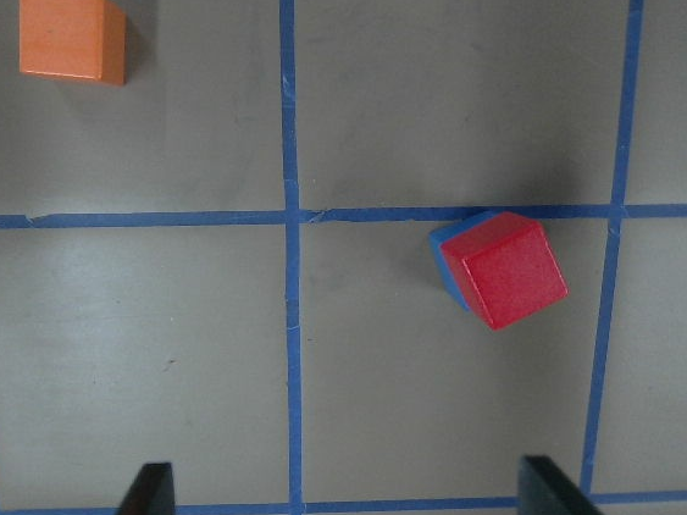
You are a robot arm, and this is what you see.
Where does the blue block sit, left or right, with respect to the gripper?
Relative to the gripper, the blue block is on the right.
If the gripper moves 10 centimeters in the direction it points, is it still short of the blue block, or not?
Yes.
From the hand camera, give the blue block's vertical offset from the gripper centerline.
The end-effector-frame vertical offset from the gripper line to the blue block comes out to 5 centimeters up.
